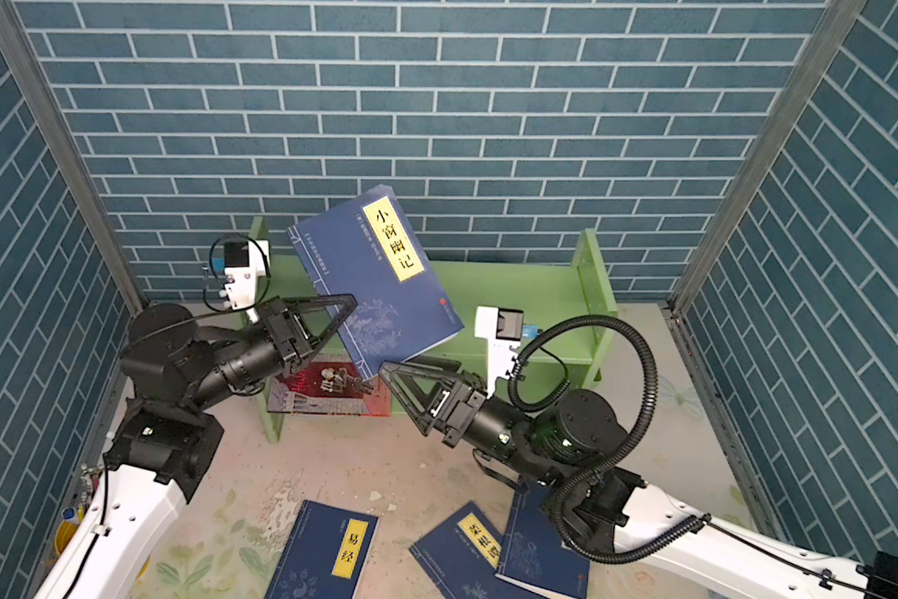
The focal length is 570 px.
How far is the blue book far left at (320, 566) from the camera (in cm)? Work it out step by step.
Actual size ≈ 13.4 cm
Edge pixels: (280, 555), (361, 578)
Size in the image = √((361 − 280)² + (578 − 555)²) = 84 px
Distance = focal length × actual size ÷ size in the image = 570 × 13.4 ÷ 84 = 90.9 cm
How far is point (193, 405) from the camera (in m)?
0.52
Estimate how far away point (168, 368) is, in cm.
48.1
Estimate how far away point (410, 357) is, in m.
0.62
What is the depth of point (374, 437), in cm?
103.3
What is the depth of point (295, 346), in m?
0.58
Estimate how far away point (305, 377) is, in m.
0.95
